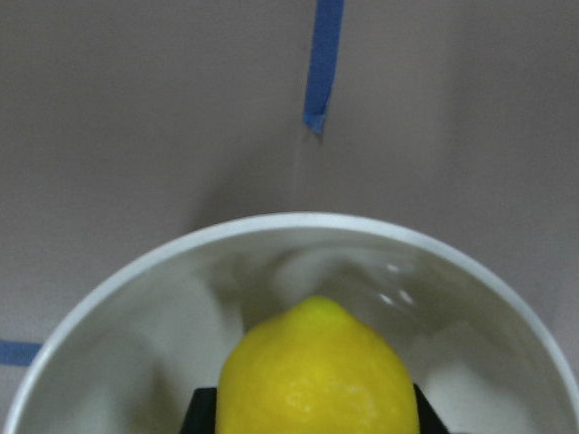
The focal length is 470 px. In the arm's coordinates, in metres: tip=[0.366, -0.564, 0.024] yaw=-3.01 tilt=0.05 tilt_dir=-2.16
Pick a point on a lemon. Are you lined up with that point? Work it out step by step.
Lemon: at (316, 402)
Spot straight below the gripper: (304, 409)
Offset right in the image ~ -0.001 m
Offset up in the image ~ 0.018 m
Image right, in the arm's axes = (cos(yaw), sin(yaw)) = (cos(-3.01), sin(-3.01)) = (-0.991, -0.131)
Image up, in the arm's axes = (-sin(yaw), cos(yaw)) = (0.131, -0.991)
Move = offset right * image right + offset up * image up = -0.001 * (-0.991, -0.131) + 0.018 * (0.131, -0.991) = (0.003, -0.018) m
Target = tip + move = (0.366, -0.564) + (0.003, -0.018) = (0.369, -0.582) m
Distance to move = sqrt(0.003**2 + (-0.018)**2) = 0.018 m
Lined up (within 0.02 m)? 0.018 < 0.02, so yes
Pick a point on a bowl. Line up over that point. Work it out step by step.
Bowl: at (278, 225)
Spot straight below the gripper: (304, 409)
Offset right in the image ~ -0.008 m
Offset up in the image ~ 0.064 m
Image right, in the arm's axes = (cos(yaw), sin(yaw)) = (cos(-3.01), sin(-3.01)) = (-0.991, -0.131)
Image up, in the arm's axes = (-sin(yaw), cos(yaw)) = (0.131, -0.991)
Move = offset right * image right + offset up * image up = -0.008 * (-0.991, -0.131) + 0.064 * (0.131, -0.991) = (0.016, -0.062) m
Target = tip + move = (0.366, -0.564) + (0.016, -0.062) = (0.382, -0.626) m
Distance to move = sqrt(0.016**2 + (-0.062)**2) = 0.064 m
Lined up before moving (within 0.02 m)? 0.064 >= 0.02, so no
